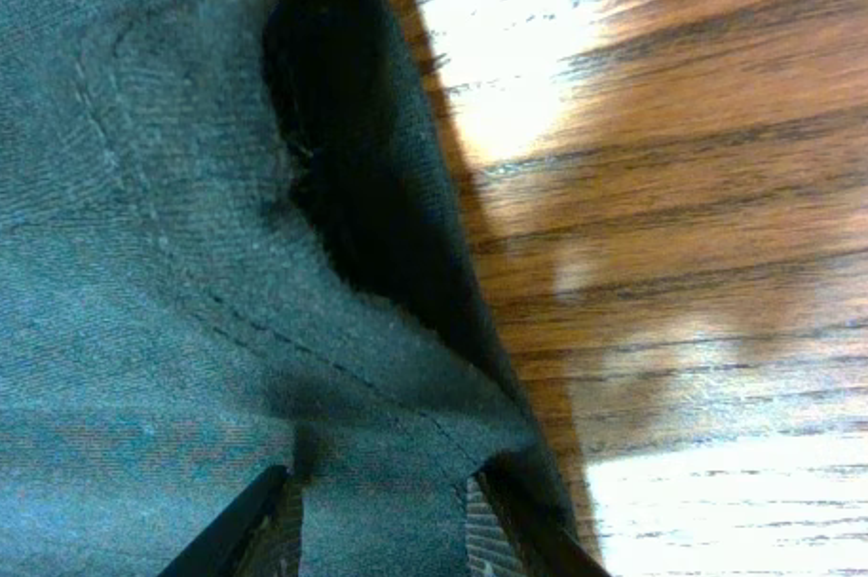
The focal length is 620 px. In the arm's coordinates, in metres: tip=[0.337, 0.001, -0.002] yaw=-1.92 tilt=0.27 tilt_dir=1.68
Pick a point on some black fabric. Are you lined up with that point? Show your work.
Black fabric: pixel (130, 289)
Spot straight below the gripper: (387, 484)
Error right in the image: about -0.038 m
Error up in the image: about 0.032 m
Image right, in the arm's axes = (cos(yaw), sin(yaw)) = (cos(-1.92), sin(-1.92)) = (-0.342, -0.940)
Image up, in the arm's axes = (-sin(yaw), cos(yaw)) = (0.940, -0.342)
Move = error right * image right + error up * image up = -0.038 * (-0.342, -0.940) + 0.032 * (0.940, -0.342) = (0.043, 0.025) m
Goal = tip + move = (0.337, 0.001) + (0.043, 0.025) = (0.380, 0.026) m
Length of the move = sqrt(0.043^2 + 0.025^2) = 0.050 m
Lined up (within 0.02 m)? 0.050 >= 0.02, so no
